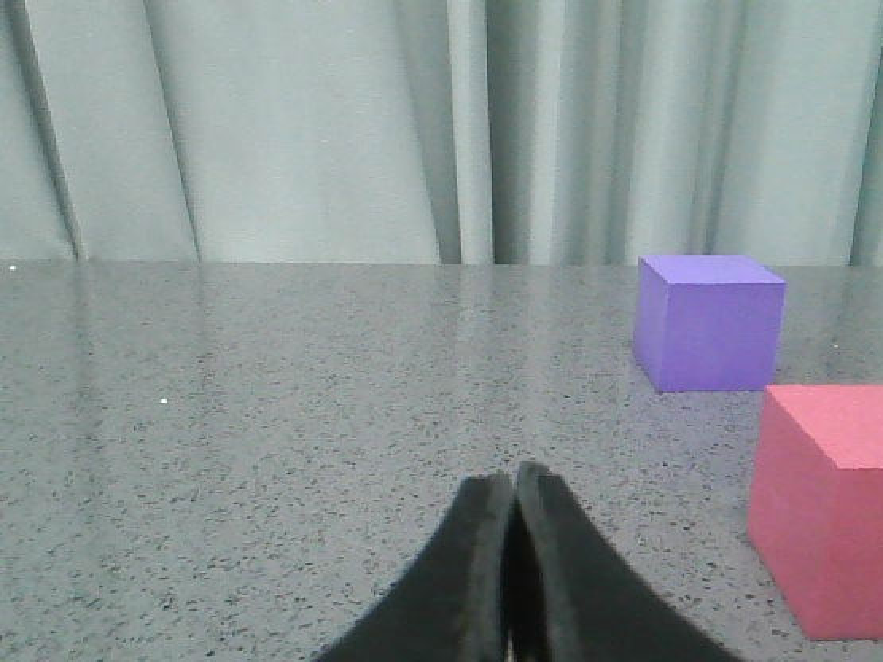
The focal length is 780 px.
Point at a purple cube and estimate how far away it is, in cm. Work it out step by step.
Position in the image: (708, 314)
Opposite edges: (637, 323), (780, 323)
Size in the image = 780 - 637 = 143 px
True size ≈ 7.8 cm
Distance from the camera = focal length * true size / size in the image = 780 * 7.8 / 143 = 42.5 cm
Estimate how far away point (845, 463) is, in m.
0.219
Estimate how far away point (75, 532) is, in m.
0.282
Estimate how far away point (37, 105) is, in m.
0.601
